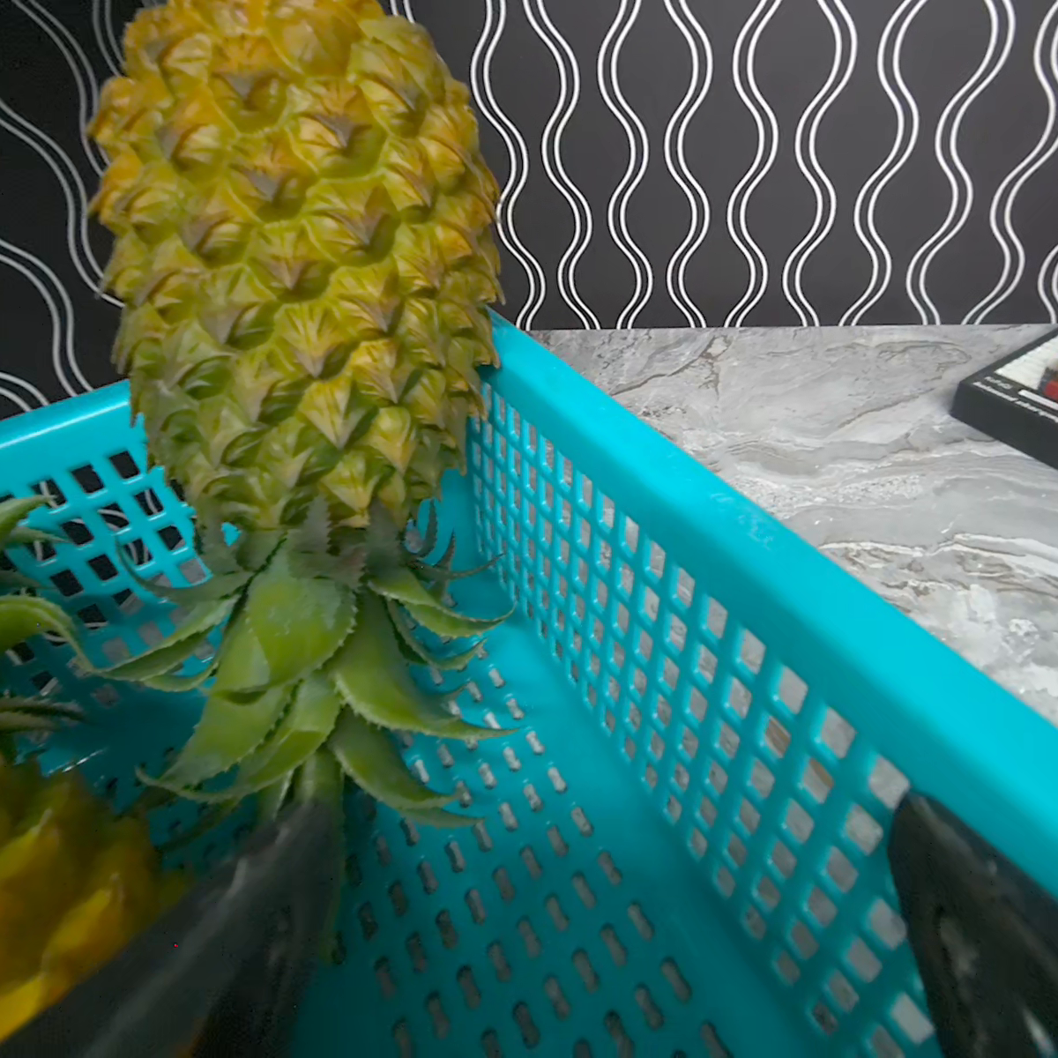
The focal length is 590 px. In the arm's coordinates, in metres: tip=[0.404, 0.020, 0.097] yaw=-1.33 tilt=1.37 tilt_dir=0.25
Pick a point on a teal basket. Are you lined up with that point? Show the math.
Teal basket: at (661, 905)
Where the gripper would land if it went straight down: (640, 999)
Offset right in the picture ≈ 0.007 m
Offset up in the picture ≈ 0.019 m
Picture right, in the arm's axes = (cos(yaw), sin(yaw)) = (cos(-1.33), sin(-1.33)) = (0.238, -0.971)
Picture up, in the arm's axes = (-sin(yaw), cos(yaw)) = (0.971, 0.238)
Move = offset right · picture right + offset up · picture up = 0.007 · (0.238, -0.971) + 0.019 · (0.971, 0.238) = (0.020, -0.002) m
Goal = tip + move = (0.404, 0.020) + (0.020, -0.002) = (0.424, 0.018) m
Length of the move = √(0.020² + (-0.002)²) = 0.02010 m
Lined up (within 0.02 m)? 0.02010 ≥ 0.02, so no
